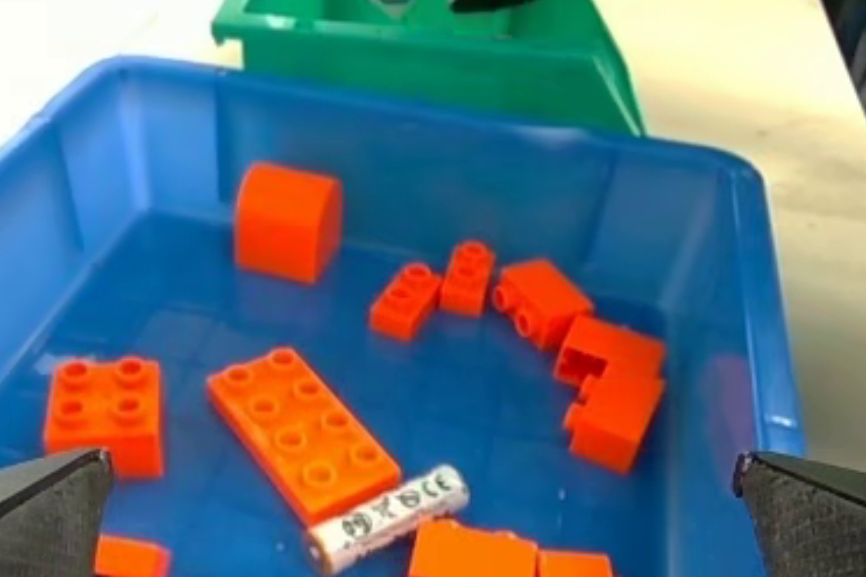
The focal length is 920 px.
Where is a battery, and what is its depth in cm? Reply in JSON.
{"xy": [350, 536], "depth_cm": 22.9}
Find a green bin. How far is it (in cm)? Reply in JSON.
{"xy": [417, 59], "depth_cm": 32.5}
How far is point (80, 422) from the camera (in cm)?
24.7
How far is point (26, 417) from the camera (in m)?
0.273
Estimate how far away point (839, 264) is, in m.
0.377
